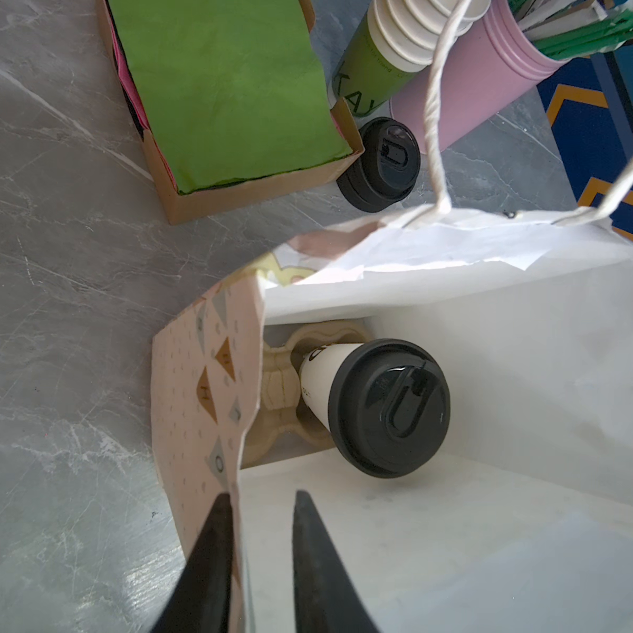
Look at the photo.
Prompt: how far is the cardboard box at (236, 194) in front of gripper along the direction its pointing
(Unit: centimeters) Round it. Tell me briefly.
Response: That'd be 28 cm.

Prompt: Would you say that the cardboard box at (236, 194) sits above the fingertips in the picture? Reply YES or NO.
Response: YES.

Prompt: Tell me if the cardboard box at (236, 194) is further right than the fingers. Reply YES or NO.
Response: NO.

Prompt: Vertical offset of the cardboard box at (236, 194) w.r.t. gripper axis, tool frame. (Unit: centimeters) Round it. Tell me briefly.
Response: A correction of 3 cm up.

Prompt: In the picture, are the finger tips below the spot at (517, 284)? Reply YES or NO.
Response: YES.

